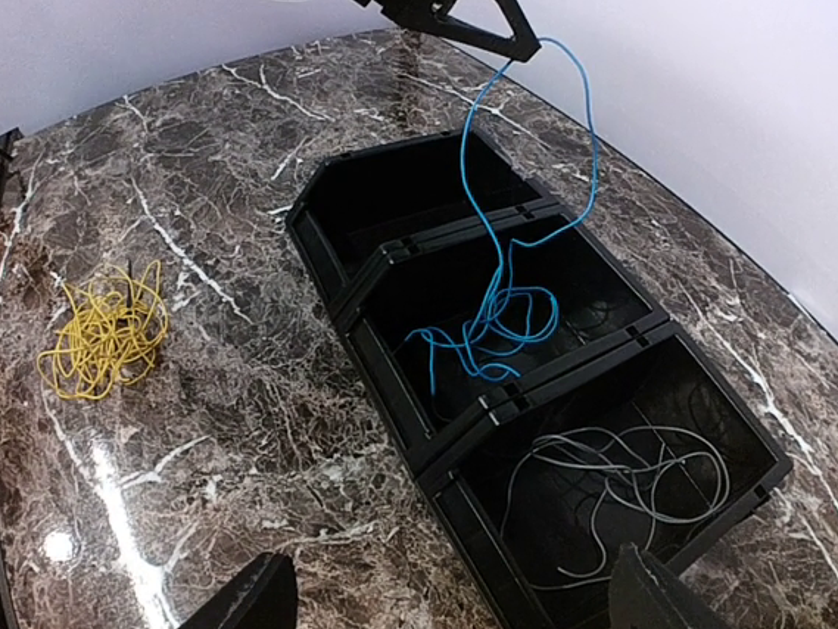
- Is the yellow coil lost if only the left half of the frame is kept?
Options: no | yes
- no
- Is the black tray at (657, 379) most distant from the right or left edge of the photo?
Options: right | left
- left
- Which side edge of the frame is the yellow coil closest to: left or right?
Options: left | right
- left
